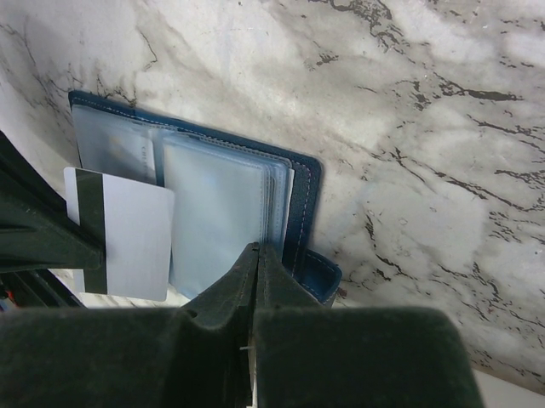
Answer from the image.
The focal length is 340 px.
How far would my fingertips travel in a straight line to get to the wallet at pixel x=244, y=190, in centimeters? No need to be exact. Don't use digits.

three centimetres

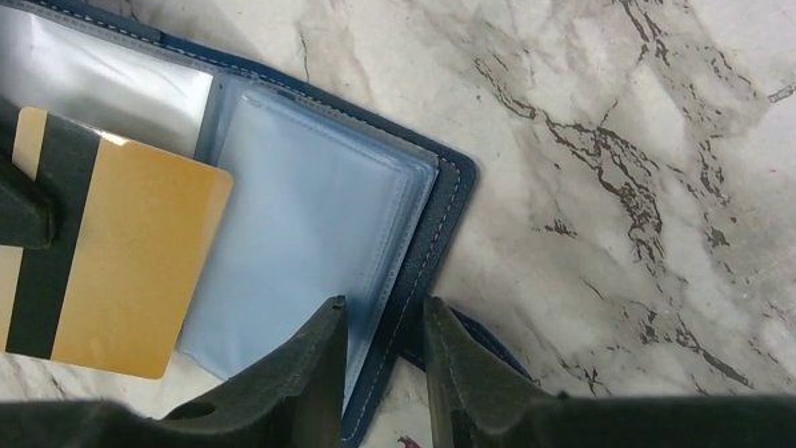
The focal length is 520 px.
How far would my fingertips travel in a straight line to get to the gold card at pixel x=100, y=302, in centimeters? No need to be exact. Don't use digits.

nine centimetres

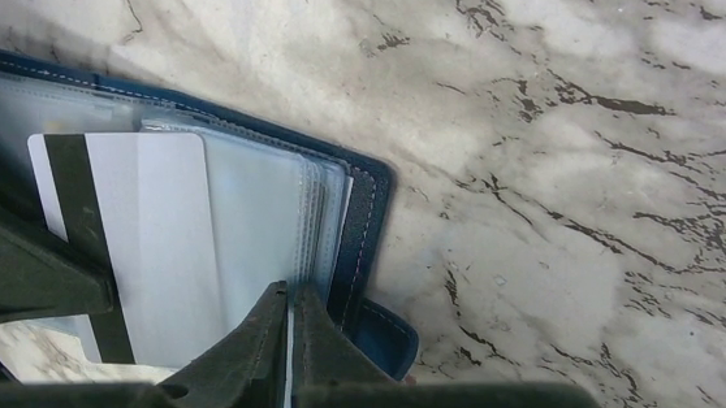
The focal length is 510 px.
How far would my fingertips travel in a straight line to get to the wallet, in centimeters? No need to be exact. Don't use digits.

three centimetres

